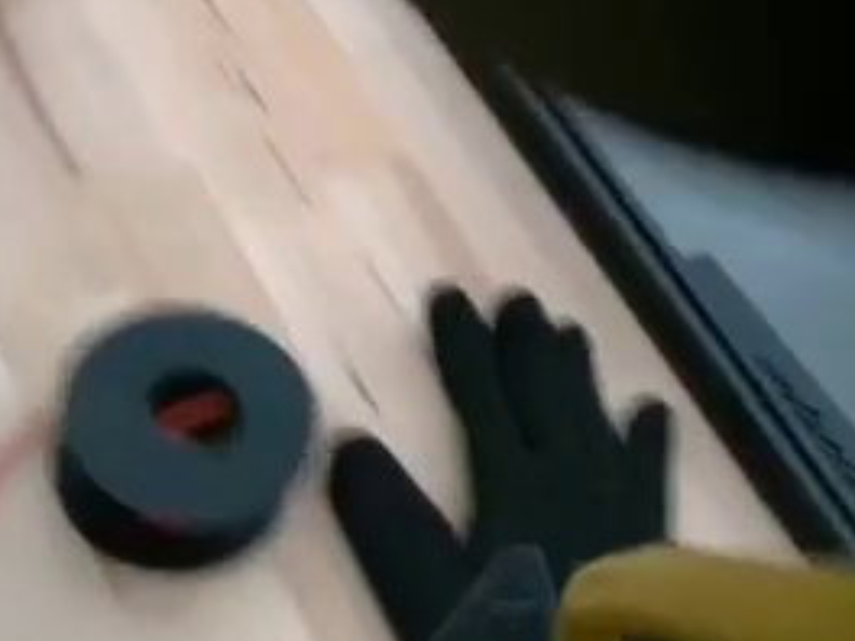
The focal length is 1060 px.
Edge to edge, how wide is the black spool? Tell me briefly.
About 59 millimetres, judging by the image.

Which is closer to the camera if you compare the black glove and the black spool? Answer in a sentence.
The black spool is nearer the lens.

